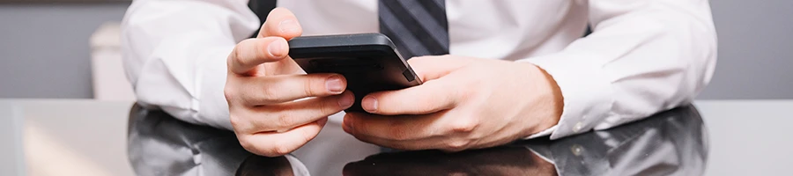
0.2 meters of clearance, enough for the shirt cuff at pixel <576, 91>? yes
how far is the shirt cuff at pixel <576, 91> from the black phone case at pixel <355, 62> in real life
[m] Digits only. 0.276
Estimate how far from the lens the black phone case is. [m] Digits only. 0.647
